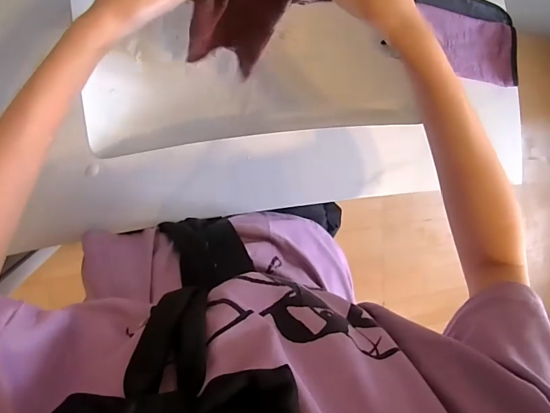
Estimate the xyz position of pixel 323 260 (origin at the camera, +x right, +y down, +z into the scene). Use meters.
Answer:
(0.056, 0.060, 0.467)

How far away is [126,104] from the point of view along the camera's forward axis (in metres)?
0.524

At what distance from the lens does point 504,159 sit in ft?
1.848

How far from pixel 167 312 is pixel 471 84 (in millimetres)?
506

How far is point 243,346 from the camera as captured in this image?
23.1 cm

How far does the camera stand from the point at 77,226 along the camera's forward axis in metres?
0.469

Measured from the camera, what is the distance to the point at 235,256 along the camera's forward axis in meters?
0.386

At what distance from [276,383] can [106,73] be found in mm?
459

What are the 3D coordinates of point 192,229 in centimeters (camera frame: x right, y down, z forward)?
(-8.7, 2.3, 43.2)

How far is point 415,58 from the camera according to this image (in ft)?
0.940

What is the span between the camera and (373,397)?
0.212 meters

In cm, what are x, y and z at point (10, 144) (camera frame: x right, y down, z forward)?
(-17.6, -5.0, 24.0)

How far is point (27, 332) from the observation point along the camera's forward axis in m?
0.210

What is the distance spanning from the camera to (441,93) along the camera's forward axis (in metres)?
0.290
